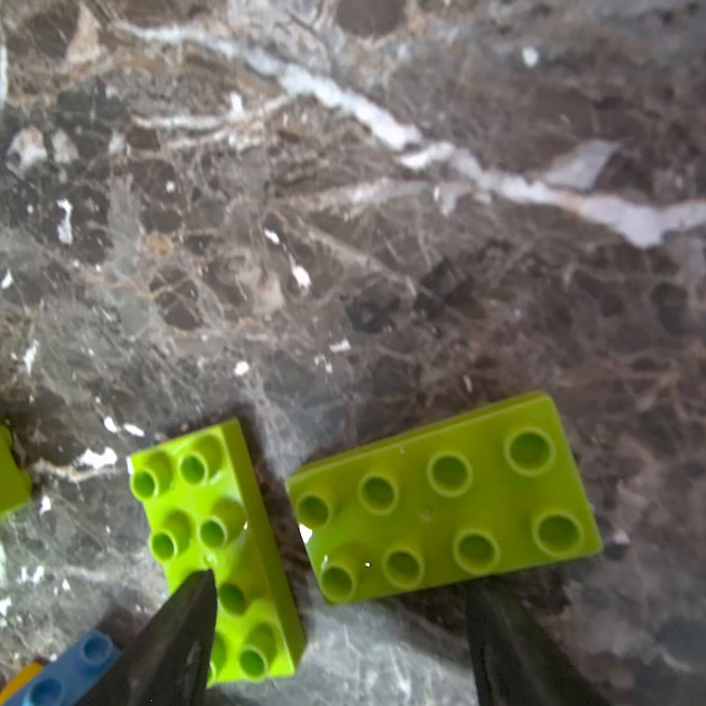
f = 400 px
To reach the blue brick near (x=65, y=680) starting at the lime brick near (x=458, y=501), which would be the wrong way to move in the image, left or right? right
If the blue brick near (x=65, y=680) and the lime brick near (x=458, y=501) traded places in a tray, with the lime brick near (x=458, y=501) moving to where the blue brick near (x=65, y=680) is, which way in the image would the lime brick near (x=458, y=501) move, left or right? left
If y counts upward from the bottom of the image, does max(y of the lime brick near (x=458, y=501), y of the blue brick near (x=65, y=680)) equal the y of the lime brick near (x=458, y=501)? yes
